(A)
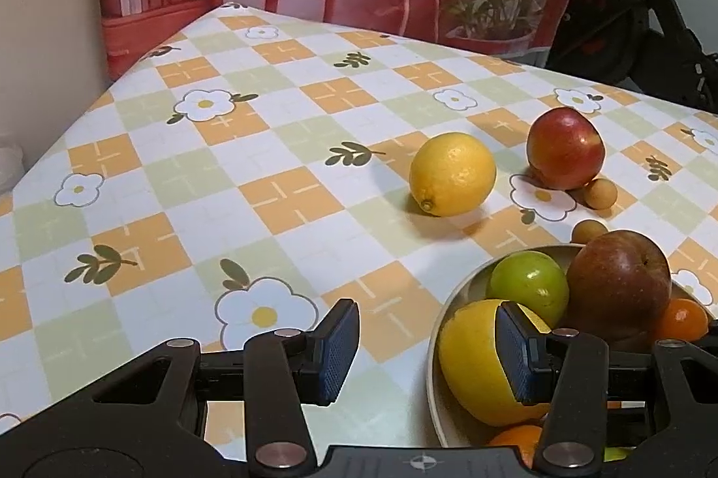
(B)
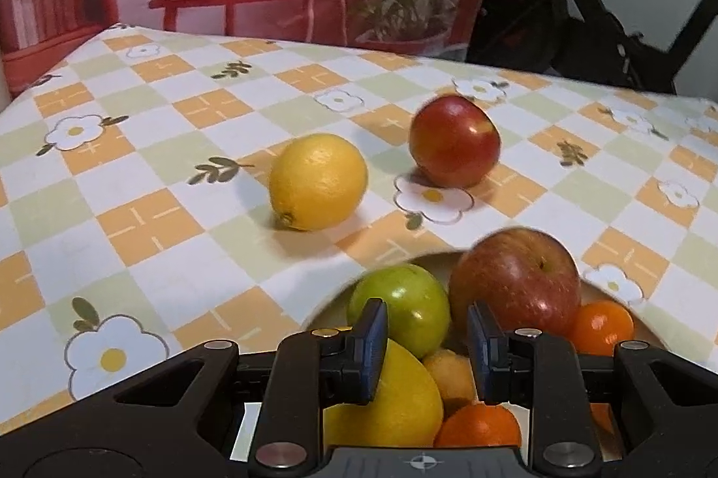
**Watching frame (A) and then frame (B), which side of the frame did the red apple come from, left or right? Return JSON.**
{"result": "right"}

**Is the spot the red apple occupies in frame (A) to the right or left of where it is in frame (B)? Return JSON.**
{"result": "right"}

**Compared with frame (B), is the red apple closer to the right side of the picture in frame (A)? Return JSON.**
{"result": "yes"}

